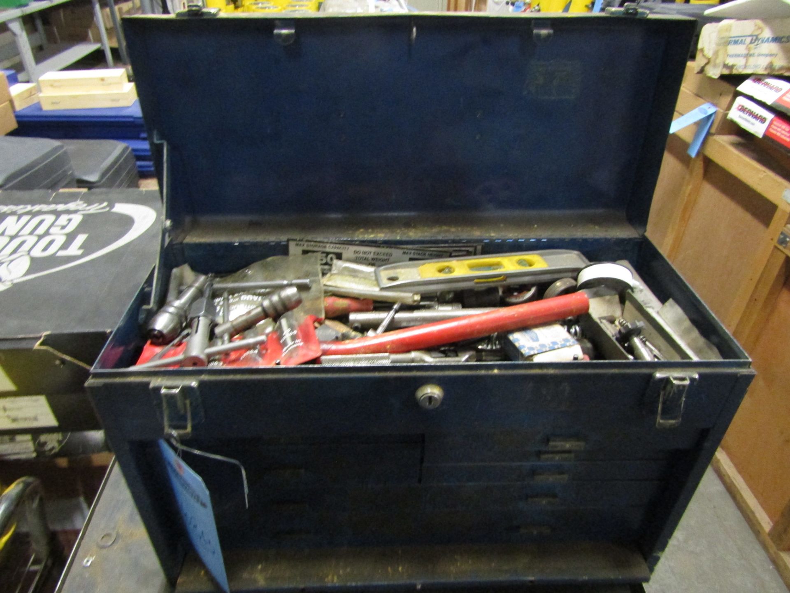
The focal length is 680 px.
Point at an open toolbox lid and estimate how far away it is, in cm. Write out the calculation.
Pixel: (408, 117)
Edges: (144, 113), (669, 117)
Apparent size = sqrt((669 - 144)^2 + (117 - 113)^2) = 525 px
True size: about 51.4 cm
Distance from the camera = focal length * true size / apparent size = 680 * 51.4 / 525 = 66.6 cm
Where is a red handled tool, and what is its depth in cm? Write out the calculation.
Pixel: (465, 327)
Edges: (326, 353), (589, 304)
Apparent size = sqrt((589 - 326)^2 + (353 - 304)^2) = 268 px
True size: about 23.1 cm
Distance from the camera = focal length * true size / apparent size = 680 * 23.1 / 268 = 58.6 cm
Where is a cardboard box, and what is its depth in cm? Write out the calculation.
Pixel: (89, 99)
Edges: (40, 102), (137, 96)
Apparent size = sqrt((137 - 40)^2 + (102 - 96)^2) = 97 px
True size: about 19.2 cm
Distance from the camera = focal length * true size / apparent size = 680 * 19.2 / 97 = 134.6 cm
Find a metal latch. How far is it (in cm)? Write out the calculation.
Pixel: (178, 406)
Edges: (170, 382), (189, 436)
Apparent size = sqrt((189 - 170)^2 + (436 - 382)^2) = 57 px
True size: about 4.3 cm
Distance from the camera = focal length * true size / apparent size = 680 * 4.3 / 57 = 51.3 cm
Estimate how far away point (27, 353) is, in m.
0.600
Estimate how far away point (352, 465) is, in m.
0.577
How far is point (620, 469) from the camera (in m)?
0.586
